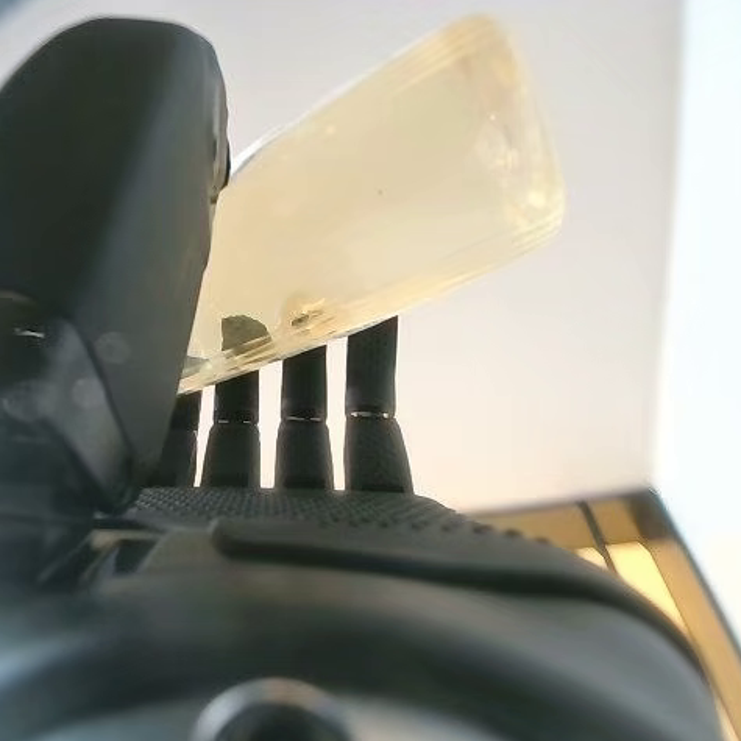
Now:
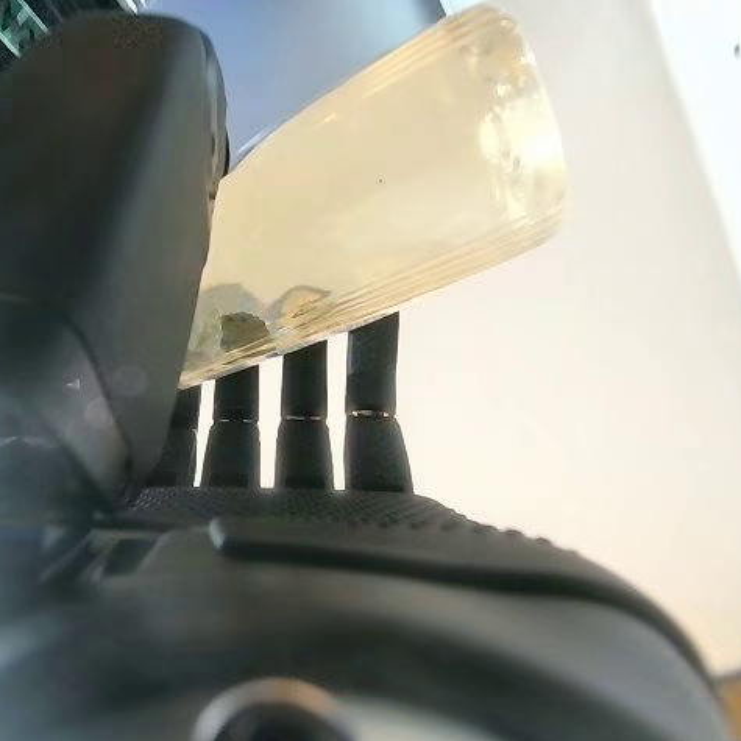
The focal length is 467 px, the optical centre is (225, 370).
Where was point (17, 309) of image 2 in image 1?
on the gripper
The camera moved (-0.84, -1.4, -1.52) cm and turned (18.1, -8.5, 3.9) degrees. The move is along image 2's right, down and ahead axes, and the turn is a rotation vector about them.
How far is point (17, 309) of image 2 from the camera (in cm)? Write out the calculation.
In image 1: it moves with the camera, so can't triangulate
Depth ≈ 4.5 cm
